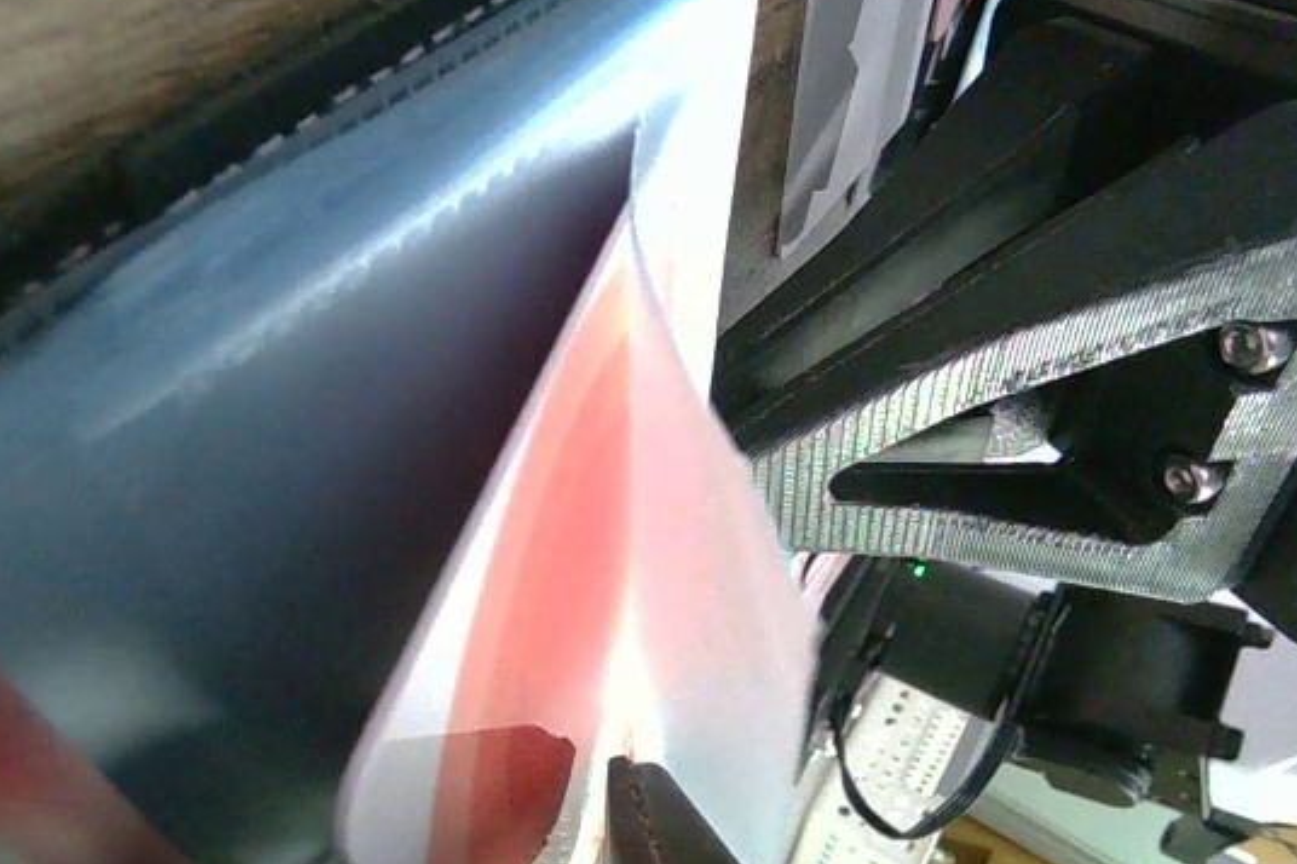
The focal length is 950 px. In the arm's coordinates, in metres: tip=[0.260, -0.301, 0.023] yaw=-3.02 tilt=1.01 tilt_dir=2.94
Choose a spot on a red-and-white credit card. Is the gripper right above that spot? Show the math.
Red-and-white credit card: pixel (557, 589)
Where the gripper would land: (425, 747)
Gap right in the image ~ 0.003 m
Gap up in the image ~ 0.031 m
Image right, in the arm's axes = (cos(yaw), sin(yaw)) = (cos(-3.02), sin(-3.02)) = (-0.993, -0.121)
Image up, in the arm's axes = (-sin(yaw), cos(yaw)) = (0.121, -0.993)
Move = gap right * image right + gap up * image up = 0.003 * (-0.993, -0.121) + 0.031 * (0.121, -0.993) = (0.001, -0.031) m
Target = tip + move = (0.260, -0.301) + (0.001, -0.031) = (0.261, -0.332) m
Length of the move = sqrt(0.001**2 + (-0.031)**2) = 0.031 m
Lined up (within 0.02 m)? 0.031 >= 0.02, so no
